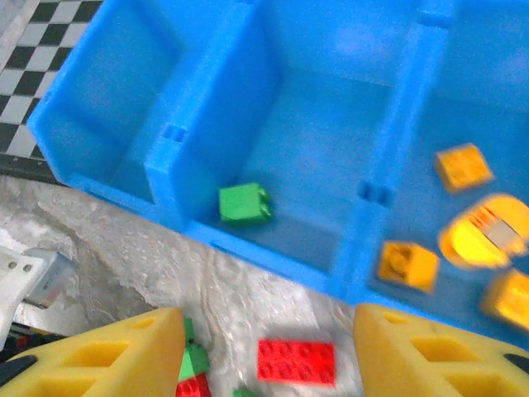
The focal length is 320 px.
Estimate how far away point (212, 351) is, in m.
0.298
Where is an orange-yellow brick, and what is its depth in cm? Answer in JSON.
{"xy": [461, 167], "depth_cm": 27.4}
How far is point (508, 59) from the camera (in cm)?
25.2
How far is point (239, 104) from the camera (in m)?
0.301
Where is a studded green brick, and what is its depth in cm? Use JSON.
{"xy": [243, 203], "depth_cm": 29.9}
